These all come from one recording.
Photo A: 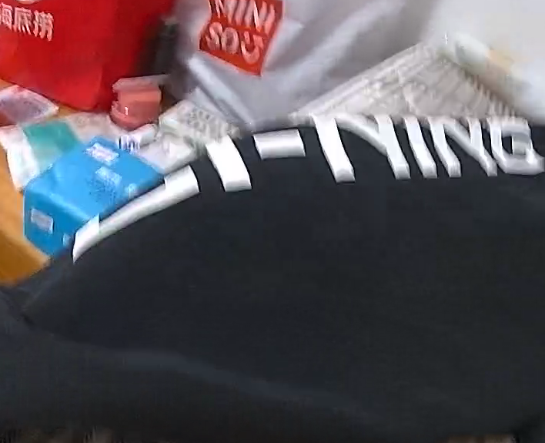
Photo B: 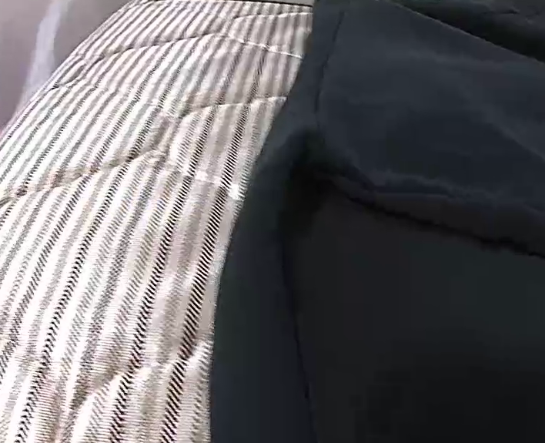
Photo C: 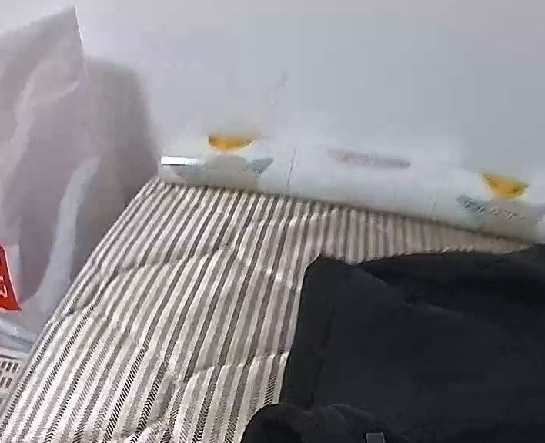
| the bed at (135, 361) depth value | 25.6cm |
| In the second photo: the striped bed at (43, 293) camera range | 15.7cm |
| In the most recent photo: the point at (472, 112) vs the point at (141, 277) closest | the point at (141, 277) |
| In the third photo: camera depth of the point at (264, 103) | 42.0cm |
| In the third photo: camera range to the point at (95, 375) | 24.6cm |
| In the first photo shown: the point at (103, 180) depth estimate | 33.0cm |
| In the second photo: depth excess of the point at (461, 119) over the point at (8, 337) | 5.2cm |
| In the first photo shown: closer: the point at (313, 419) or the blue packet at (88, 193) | the point at (313, 419) |
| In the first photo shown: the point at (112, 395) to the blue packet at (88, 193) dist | 25.0cm |
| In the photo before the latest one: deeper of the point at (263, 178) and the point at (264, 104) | the point at (264, 104) |
